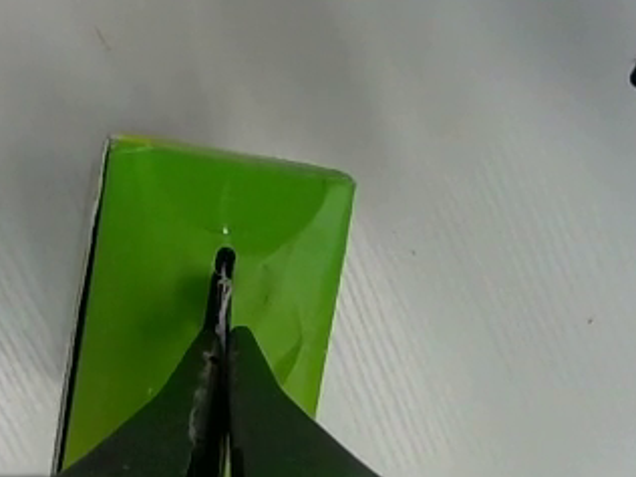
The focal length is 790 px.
- point (216, 220) or point (431, 15) farther away: point (431, 15)
- d(point (512, 202), point (431, 15)): 3.7in
- point (512, 202) vs point (77, 170) closest: point (77, 170)
- point (570, 168) z-depth: 15.3in
